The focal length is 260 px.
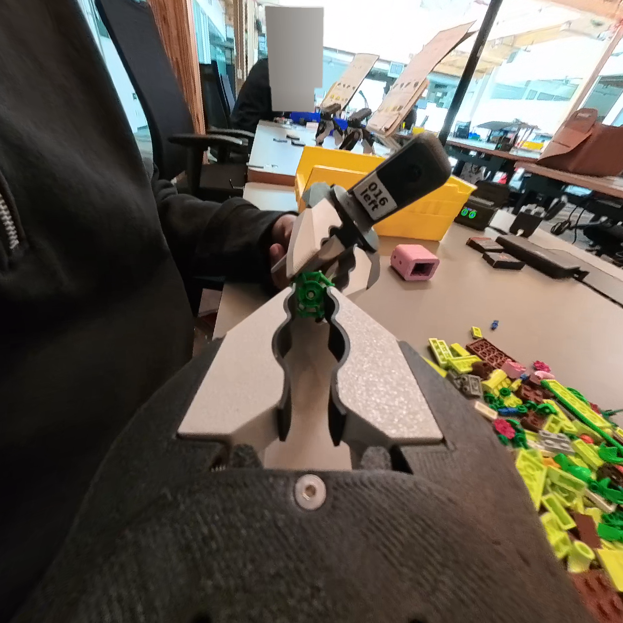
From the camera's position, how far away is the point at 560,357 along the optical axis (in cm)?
28.7

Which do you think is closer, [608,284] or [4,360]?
[4,360]

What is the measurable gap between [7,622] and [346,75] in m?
2.853

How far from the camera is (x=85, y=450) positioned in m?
0.141

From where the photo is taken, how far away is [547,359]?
279 mm

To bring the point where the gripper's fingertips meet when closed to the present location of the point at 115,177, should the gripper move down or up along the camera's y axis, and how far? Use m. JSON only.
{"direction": "up", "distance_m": 0.089}

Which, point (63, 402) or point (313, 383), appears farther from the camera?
point (313, 383)

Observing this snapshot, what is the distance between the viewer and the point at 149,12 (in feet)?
3.259

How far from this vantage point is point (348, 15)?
4214 millimetres

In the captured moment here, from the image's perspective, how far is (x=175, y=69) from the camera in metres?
1.338

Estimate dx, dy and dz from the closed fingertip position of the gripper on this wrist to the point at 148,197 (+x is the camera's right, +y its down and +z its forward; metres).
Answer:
(-0.152, -0.092, 0.092)

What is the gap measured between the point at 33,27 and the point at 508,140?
109.35 inches

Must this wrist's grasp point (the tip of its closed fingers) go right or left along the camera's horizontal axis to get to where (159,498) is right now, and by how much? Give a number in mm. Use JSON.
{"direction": "left", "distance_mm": 29}

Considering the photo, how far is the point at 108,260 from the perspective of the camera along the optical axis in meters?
0.188

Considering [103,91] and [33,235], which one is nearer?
[33,235]

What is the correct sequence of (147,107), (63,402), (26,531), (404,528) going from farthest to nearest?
(147,107), (63,402), (26,531), (404,528)

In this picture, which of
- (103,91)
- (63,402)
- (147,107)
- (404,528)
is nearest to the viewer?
(404,528)

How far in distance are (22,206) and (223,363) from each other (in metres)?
0.154

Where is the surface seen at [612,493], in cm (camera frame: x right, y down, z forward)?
(18.3, 11.1, 15.9)

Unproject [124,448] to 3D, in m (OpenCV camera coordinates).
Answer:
(-0.043, 0.032, 0.061)

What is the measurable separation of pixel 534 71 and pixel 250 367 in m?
7.725

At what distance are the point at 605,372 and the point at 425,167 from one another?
291 mm

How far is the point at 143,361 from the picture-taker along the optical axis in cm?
19.2

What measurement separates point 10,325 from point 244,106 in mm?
2403

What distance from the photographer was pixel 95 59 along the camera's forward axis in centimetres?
19.1

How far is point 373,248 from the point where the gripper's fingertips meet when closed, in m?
0.116

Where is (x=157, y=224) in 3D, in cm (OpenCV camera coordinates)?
(-14.6, -8.3, 24.8)
